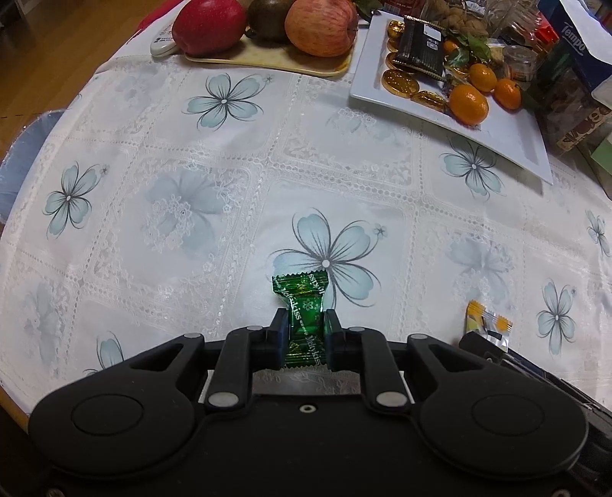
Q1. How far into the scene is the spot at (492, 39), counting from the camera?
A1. 26.9 centimeters

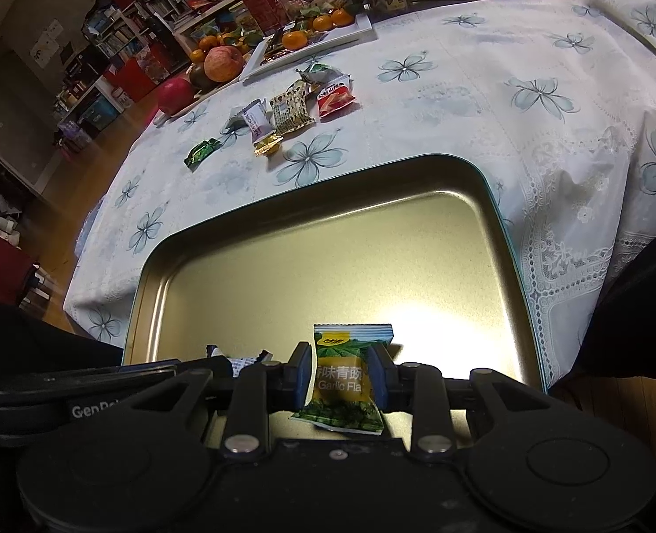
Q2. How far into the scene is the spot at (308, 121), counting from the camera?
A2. 34.7 centimeters

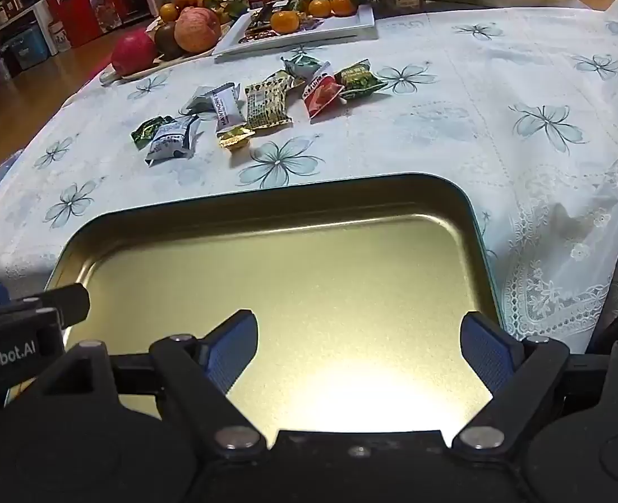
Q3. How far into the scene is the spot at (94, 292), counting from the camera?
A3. 30.7 centimeters

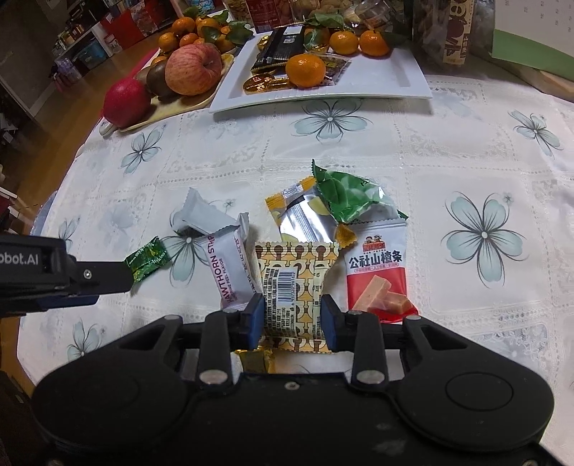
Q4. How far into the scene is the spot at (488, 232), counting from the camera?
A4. 17.2 centimeters

